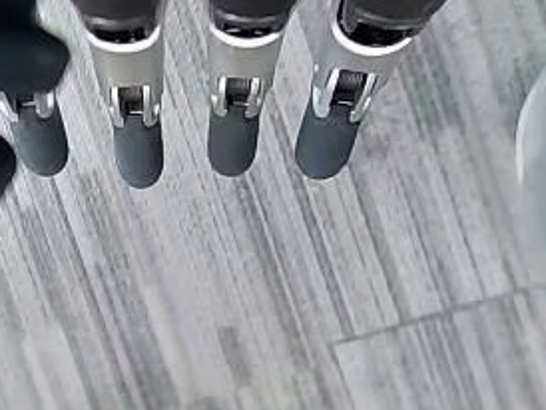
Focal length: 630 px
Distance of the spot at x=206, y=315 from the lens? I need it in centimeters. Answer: About 68.2 cm
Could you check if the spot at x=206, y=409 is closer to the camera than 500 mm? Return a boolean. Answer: False
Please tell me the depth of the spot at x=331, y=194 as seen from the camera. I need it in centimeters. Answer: About 65.1 cm
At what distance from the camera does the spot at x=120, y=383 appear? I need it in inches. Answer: About 28.0 in
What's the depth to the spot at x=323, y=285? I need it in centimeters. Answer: About 65.3 cm
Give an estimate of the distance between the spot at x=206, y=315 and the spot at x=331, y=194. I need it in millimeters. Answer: About 181 mm
